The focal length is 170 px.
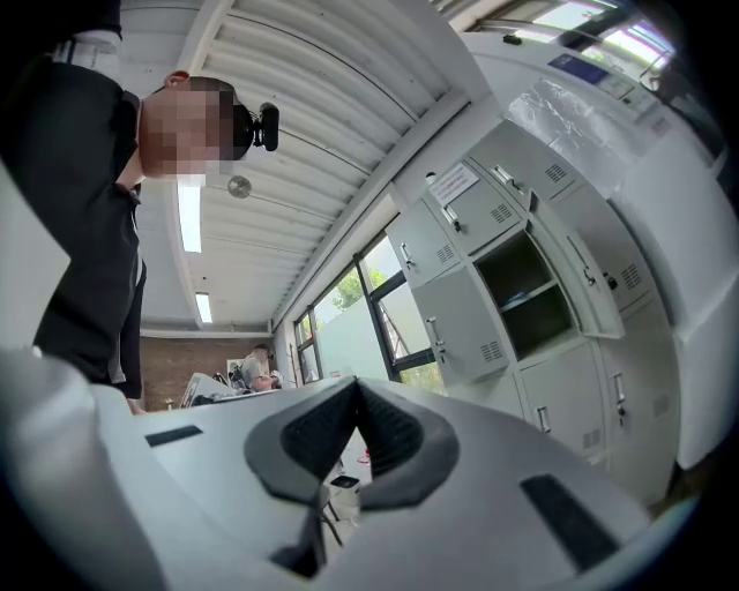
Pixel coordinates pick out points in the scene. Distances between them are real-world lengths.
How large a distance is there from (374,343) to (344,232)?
1.44 m

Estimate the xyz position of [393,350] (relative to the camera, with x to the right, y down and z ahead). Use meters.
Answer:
(0.322, 0.649, 1.926)

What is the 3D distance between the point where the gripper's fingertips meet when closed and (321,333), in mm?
3184

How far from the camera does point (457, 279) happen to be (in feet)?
2.21

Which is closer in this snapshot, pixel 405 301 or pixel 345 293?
pixel 405 301

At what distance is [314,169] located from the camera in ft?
4.87

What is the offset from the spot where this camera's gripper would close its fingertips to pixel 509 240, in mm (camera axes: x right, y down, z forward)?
(569, -259, 444)

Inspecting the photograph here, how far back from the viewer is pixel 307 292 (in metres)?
2.99

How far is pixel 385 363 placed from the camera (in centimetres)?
186.3

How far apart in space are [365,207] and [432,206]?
1.21m

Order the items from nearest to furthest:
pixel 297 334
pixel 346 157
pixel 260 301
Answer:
pixel 346 157 → pixel 260 301 → pixel 297 334

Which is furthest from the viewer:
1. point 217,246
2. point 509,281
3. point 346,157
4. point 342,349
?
point 342,349

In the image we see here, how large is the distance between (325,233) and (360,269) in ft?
2.33

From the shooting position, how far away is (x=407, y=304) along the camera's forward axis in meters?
1.87

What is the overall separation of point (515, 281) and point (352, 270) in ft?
6.82

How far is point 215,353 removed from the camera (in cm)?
319.0

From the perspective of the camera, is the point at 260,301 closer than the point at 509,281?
No

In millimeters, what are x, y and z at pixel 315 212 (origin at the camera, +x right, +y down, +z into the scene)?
(-593, -976, 1966)

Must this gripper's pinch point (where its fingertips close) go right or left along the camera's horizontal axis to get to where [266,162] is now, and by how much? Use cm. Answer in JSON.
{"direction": "left", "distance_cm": 90.2}

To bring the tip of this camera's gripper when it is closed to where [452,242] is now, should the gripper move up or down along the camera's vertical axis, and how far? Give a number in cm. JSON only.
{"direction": "up", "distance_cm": 28.0}

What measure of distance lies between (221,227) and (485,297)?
2505mm

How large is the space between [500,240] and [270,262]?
8.961 ft

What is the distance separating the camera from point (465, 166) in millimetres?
655

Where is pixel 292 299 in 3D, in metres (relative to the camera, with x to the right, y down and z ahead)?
(-1.405, 0.117, 3.262)

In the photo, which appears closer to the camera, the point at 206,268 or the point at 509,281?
the point at 509,281

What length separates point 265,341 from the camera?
414.5 centimetres

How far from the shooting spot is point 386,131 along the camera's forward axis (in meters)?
1.30
